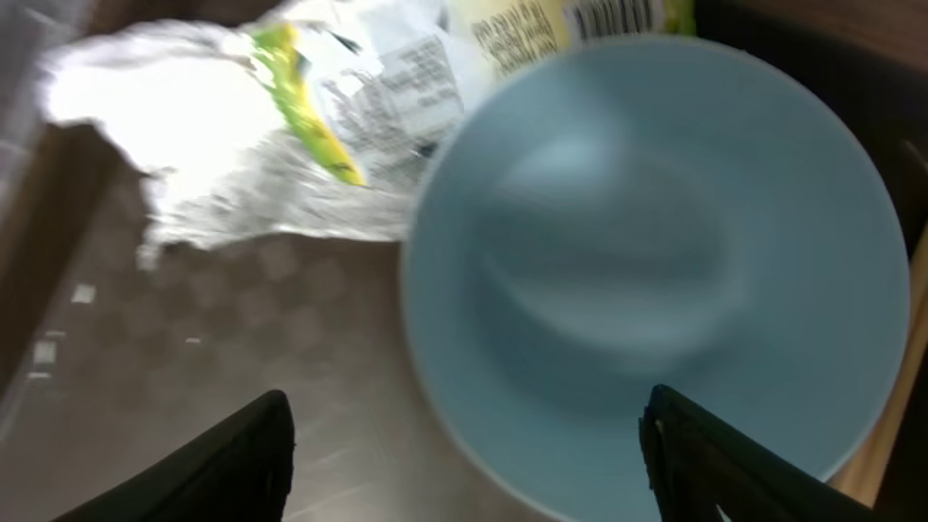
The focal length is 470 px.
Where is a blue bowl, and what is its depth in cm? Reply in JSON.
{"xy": [656, 244], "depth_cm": 15.9}
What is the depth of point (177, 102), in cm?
13.9
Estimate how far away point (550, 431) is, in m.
0.14
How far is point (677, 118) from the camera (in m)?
0.14
